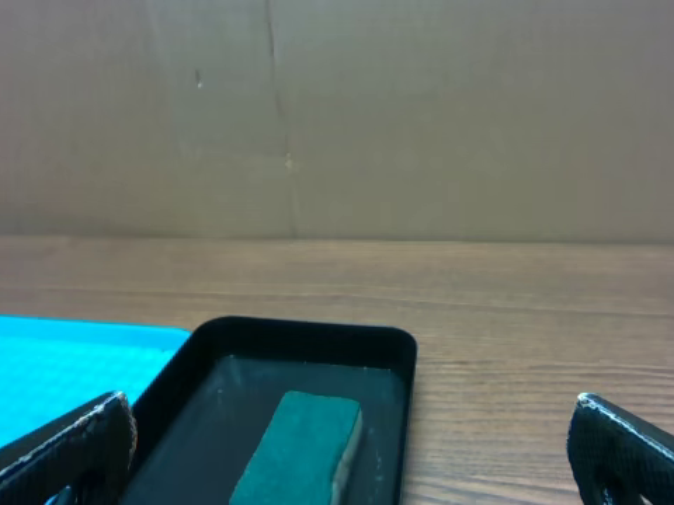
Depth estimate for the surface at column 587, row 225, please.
57.8cm.
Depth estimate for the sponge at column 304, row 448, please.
28.2cm.
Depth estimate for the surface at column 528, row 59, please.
49.8cm.
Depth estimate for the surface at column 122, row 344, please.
44.5cm.
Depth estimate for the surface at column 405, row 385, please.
36.1cm.
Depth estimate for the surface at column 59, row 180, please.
69.8cm.
